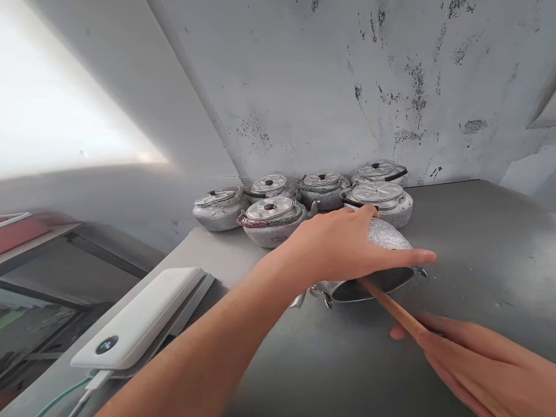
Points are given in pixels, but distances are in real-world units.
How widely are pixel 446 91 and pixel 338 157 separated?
31.9 cm

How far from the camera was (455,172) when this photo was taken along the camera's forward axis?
1.539 ft

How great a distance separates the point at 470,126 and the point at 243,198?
66.4 cm

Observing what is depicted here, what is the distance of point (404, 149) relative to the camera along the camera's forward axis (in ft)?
1.503

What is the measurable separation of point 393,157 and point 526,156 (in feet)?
1.366

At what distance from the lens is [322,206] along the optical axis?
1.535ft

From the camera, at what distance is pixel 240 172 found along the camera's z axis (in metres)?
0.624

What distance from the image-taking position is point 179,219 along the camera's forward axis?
0.865m

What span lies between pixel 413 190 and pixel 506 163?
34.1cm

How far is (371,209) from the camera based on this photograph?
0.675 ft

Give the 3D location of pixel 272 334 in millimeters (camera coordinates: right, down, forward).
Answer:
(-6, 221, 253)

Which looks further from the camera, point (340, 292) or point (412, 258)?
point (340, 292)

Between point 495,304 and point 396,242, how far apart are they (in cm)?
18.1

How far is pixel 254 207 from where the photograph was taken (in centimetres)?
42.4

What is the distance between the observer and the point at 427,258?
0.476 ft

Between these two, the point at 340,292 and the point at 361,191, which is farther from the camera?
the point at 361,191

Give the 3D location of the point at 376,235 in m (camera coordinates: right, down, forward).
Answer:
(0.110, 0.041, 0.187)

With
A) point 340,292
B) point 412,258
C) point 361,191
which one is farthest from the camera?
point 361,191

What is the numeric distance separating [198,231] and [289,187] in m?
0.297

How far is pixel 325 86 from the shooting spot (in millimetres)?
403

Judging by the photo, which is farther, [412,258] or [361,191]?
[361,191]

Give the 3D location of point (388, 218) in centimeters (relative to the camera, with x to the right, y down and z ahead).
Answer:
(20.5, 2.5, 30.7)

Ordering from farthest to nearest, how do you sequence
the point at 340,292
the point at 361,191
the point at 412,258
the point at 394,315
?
the point at 361,191, the point at 340,292, the point at 394,315, the point at 412,258
